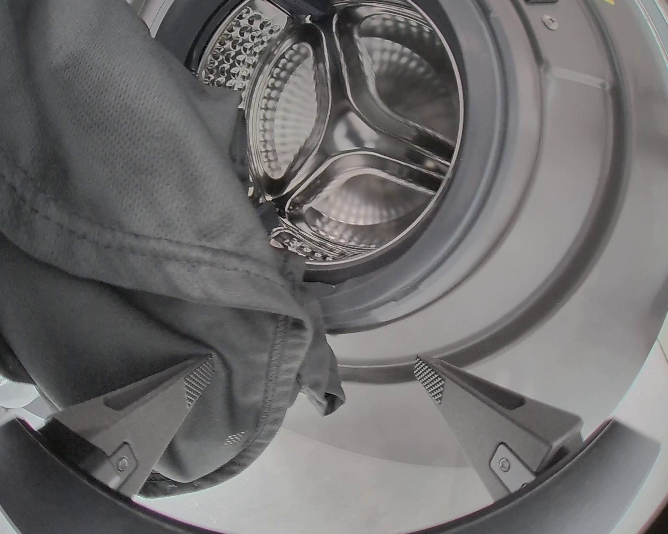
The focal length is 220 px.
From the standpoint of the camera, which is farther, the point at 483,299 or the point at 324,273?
the point at 324,273

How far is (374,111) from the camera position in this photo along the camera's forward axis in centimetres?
31.0

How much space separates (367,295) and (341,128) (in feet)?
1.09

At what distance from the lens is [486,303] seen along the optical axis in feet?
0.37

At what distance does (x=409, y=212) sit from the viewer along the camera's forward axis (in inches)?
15.32

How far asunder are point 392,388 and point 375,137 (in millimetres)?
363

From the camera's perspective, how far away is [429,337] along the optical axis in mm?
139

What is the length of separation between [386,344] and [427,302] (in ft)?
0.16

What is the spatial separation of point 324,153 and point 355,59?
7.21 inches

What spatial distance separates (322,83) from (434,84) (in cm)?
19.8

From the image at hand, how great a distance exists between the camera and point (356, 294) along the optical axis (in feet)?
0.48

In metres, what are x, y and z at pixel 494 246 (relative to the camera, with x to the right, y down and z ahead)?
(0.083, -0.009, 0.099)

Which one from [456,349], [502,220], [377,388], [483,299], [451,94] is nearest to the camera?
[502,220]

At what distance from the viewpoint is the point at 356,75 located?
0.29 metres

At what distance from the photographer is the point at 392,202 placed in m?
0.39

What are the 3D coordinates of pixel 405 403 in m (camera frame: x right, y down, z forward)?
(0.067, 0.124, 0.179)

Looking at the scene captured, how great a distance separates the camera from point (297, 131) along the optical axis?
1.258ft

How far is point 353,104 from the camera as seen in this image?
31.1 cm

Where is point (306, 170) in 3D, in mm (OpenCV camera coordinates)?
(-53, -198, 415)

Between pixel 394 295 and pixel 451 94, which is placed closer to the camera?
pixel 394 295

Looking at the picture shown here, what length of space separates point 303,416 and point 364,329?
0.23 meters

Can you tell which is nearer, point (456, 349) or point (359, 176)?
point (456, 349)

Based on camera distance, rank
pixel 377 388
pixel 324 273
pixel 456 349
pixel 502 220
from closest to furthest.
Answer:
1. pixel 502 220
2. pixel 456 349
3. pixel 377 388
4. pixel 324 273
